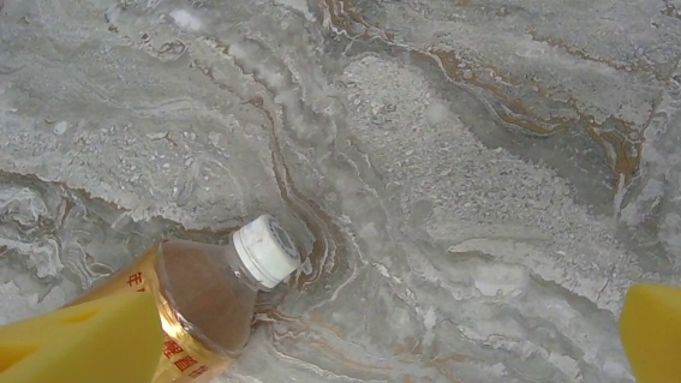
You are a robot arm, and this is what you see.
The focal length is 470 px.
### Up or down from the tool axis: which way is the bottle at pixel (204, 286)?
Down.

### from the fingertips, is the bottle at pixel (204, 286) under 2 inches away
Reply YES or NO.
NO.

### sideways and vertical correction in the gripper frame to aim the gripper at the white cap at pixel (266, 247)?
Left 2.1 inches; down 2.4 inches.

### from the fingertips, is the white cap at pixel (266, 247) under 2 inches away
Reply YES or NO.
NO.

